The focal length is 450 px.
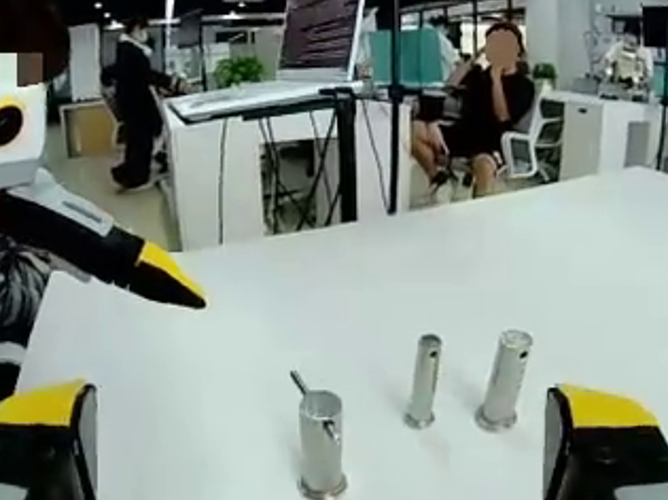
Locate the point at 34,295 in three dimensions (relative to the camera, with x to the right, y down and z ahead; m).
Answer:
(-0.534, 0.099, 0.681)

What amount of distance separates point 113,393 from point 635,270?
1.701 ft

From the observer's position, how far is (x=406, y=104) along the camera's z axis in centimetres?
213.4

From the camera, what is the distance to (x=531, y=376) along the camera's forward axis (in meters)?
0.294

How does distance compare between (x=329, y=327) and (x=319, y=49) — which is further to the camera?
(x=319, y=49)

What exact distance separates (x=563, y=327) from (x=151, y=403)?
0.325 metres

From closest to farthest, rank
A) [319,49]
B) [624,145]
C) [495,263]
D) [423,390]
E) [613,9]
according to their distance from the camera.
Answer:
[423,390]
[495,263]
[319,49]
[624,145]
[613,9]

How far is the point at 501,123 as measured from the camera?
2249 millimetres

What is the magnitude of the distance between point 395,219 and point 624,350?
1.186 ft

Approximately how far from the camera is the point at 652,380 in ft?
0.868

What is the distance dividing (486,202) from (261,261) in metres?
0.371

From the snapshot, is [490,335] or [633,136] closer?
[490,335]

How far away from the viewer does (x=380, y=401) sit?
0.284m

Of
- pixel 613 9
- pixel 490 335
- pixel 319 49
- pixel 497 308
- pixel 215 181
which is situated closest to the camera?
pixel 490 335

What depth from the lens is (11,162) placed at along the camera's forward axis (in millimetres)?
181

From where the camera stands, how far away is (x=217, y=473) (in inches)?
8.84

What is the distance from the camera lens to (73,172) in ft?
13.779

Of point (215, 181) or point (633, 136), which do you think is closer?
point (215, 181)

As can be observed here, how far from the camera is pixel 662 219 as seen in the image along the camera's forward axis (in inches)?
22.41

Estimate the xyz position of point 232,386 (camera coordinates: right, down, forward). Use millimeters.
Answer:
(-68, 96, 297)

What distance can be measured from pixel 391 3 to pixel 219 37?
3.778m

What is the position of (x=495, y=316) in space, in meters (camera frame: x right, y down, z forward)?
(0.140, 0.060, 0.372)

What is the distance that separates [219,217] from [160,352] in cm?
171.3
